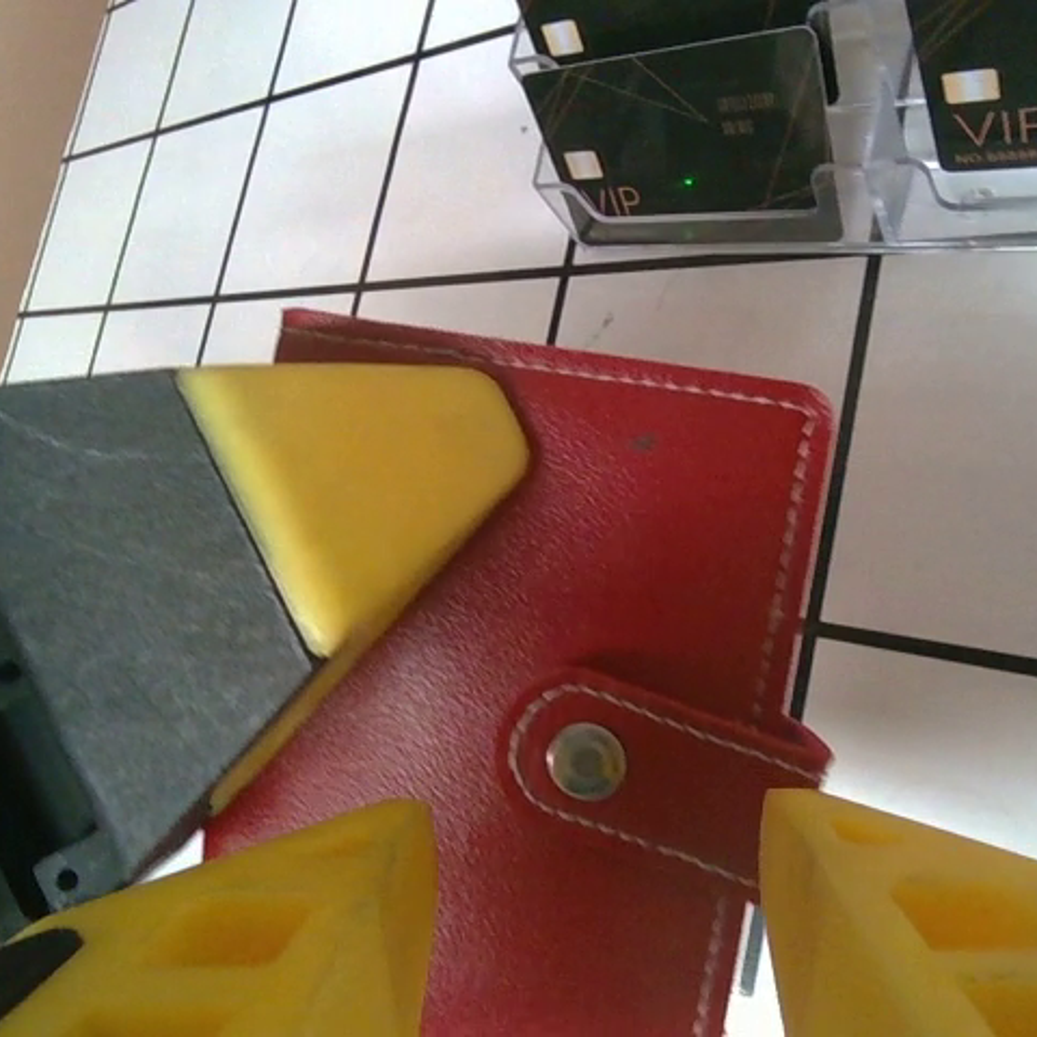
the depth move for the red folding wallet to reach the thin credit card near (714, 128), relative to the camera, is farther
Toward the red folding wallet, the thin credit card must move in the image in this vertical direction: down.
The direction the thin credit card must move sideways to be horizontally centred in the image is left.
